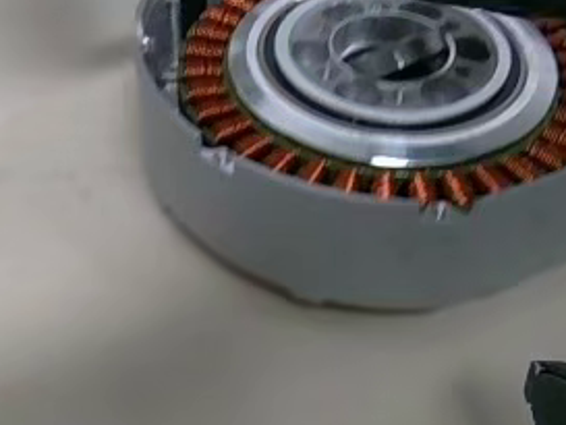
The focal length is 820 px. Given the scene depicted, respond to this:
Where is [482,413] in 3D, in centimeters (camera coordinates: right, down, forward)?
(3.0, 3.1, 12.6)

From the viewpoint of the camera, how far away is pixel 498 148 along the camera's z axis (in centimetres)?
13.8

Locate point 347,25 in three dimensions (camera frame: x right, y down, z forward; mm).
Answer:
(11, -34, 157)

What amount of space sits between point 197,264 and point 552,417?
0.221 feet

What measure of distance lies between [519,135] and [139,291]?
0.067 m

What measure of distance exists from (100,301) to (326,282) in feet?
0.125

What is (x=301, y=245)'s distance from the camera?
0.128m

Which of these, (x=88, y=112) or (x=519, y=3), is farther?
(x=88, y=112)

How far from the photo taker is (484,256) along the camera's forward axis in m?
0.131

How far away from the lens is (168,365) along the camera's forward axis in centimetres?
12.7

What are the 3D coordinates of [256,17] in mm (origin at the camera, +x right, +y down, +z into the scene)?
(-5, -36, 159)

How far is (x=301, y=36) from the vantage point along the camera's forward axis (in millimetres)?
155

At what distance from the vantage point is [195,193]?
5.34 inches

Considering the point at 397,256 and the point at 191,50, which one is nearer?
the point at 397,256

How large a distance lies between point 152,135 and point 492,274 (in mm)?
61

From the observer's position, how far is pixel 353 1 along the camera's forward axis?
16.3 centimetres

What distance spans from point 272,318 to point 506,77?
5.7 centimetres

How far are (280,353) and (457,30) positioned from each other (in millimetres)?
68

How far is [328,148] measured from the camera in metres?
0.136

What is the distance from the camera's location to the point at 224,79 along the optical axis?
0.485 feet
